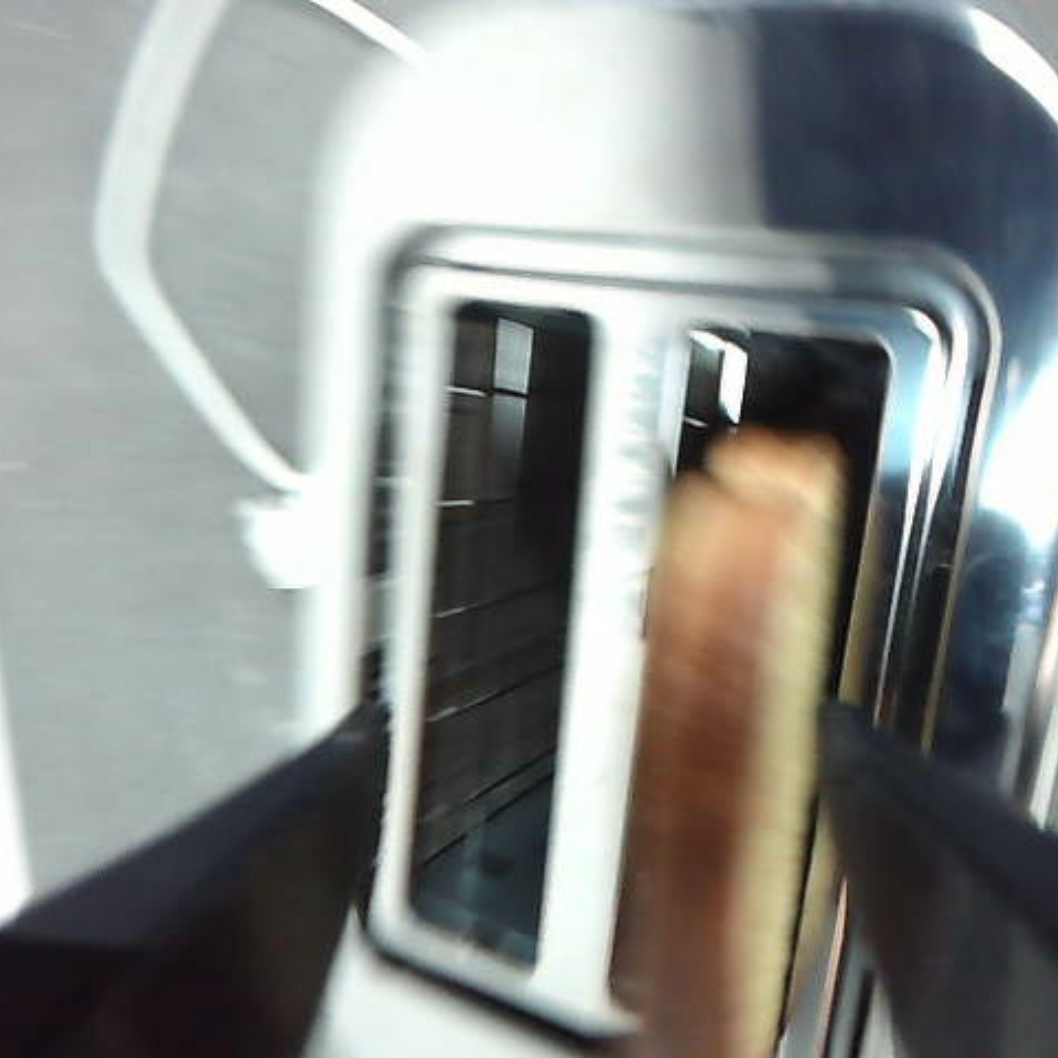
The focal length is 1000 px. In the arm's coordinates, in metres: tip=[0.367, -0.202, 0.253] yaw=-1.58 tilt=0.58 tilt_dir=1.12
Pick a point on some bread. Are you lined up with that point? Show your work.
Bread: pixel (737, 706)
Spot straight below the gripper: (761, 643)
Offset right in the image ≈ -0.005 m
Offset up in the image ≈ -0.012 m
Image right, in the arm's axes = (cos(yaw), sin(yaw)) = (cos(-1.58), sin(-1.58)) = (-0.009, -1.000)
Image up, in the arm's axes = (-sin(yaw), cos(yaw)) = (1.000, -0.009)
Move = offset right * image right + offset up * image up = -0.005 * (-0.009, -1.000) + (-0.012) * (1.000, -0.009) = (-0.012, 0.005) m
Target = tip + move = (0.367, -0.202) + (-0.012, 0.005) = (0.355, -0.197) m
Length of the move = sqrt((-0.012)^2 + 0.005^2) = 0.013 m
Lined up (within 0.02 m)? 0.013 < 0.02, so yes
